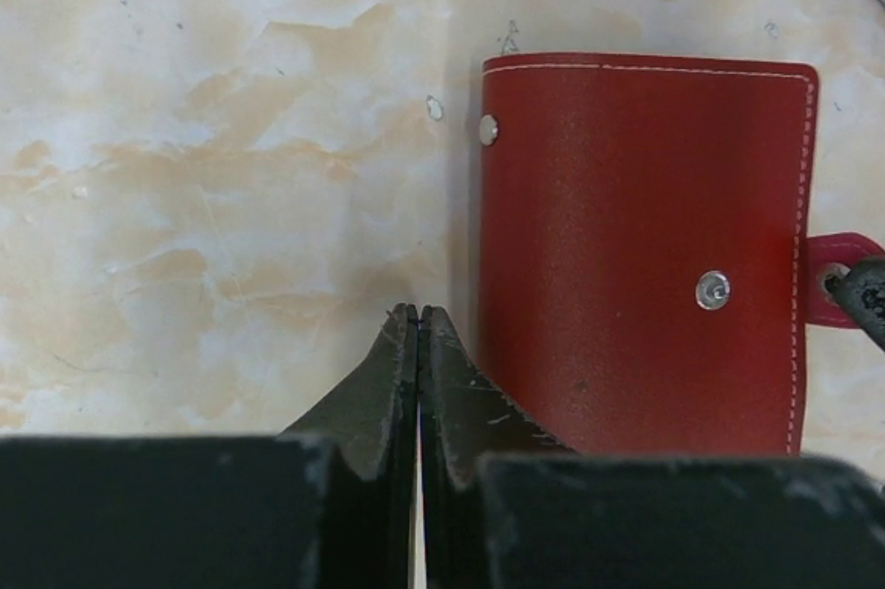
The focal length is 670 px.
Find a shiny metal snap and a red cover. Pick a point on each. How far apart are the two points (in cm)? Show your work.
Shiny metal snap: at (714, 286), depth ≈ 14.9 cm
Red cover: at (647, 159), depth ≈ 14.3 cm
Gap across the image ≈ 3.3 cm
Depth gap = 14.9 − 14.3 = 0.6 cm
Total distance = √(gap across the image² + depth gap²) = √(3.3² + 0.6²) = 3.4 cm
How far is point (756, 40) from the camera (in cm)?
18.3
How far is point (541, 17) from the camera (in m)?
0.17
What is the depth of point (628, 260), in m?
0.14
